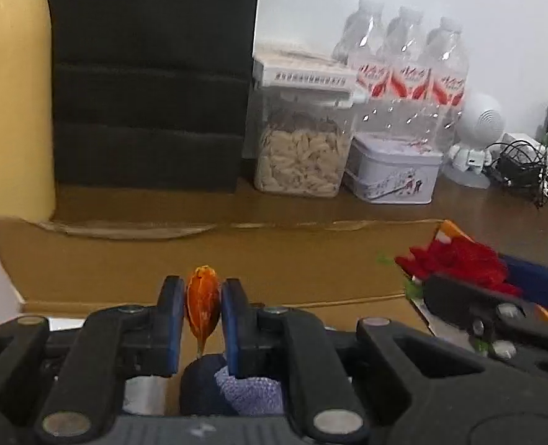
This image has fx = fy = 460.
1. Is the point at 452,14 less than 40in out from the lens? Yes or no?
yes
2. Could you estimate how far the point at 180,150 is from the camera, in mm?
465mm
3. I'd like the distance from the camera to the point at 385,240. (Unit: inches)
12.9in
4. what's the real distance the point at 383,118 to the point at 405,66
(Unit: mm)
75mm
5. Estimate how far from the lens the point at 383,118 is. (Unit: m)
0.575m
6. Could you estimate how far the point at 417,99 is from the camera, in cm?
57.4cm
